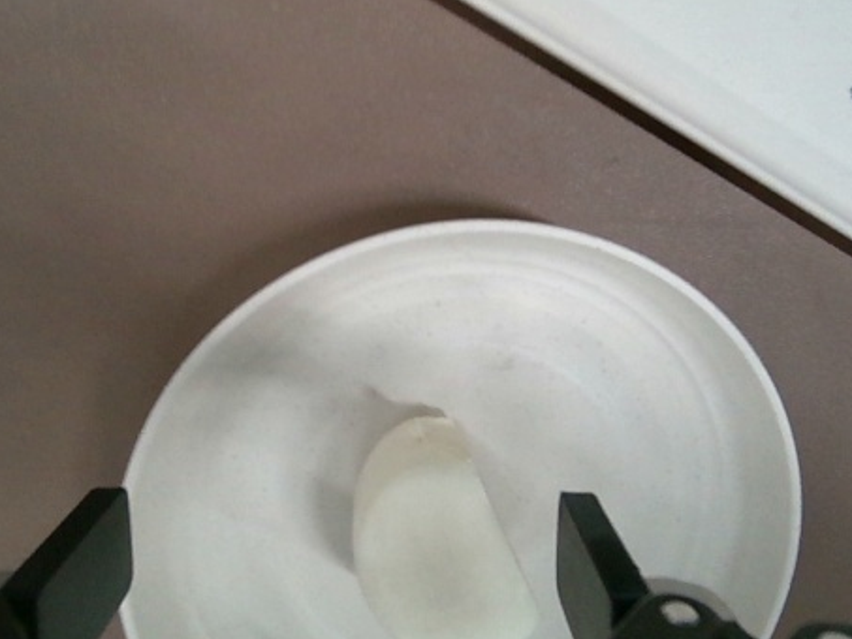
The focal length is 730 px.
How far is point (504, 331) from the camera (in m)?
0.210
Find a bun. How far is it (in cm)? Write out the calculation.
Pixel: (439, 544)
Opposite edges: (358, 577), (497, 520)
Span in pixels = √((497 - 358)² + (577 - 520)²) = 150 px
Real span ≈ 3.7 cm
Distance = focal length · real span / span in pixels = 730 · 3.7 / 150 = 18.0 cm
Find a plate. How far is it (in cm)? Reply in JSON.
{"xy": [252, 365], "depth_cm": 19.6}
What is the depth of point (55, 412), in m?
0.214
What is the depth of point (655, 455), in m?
0.223
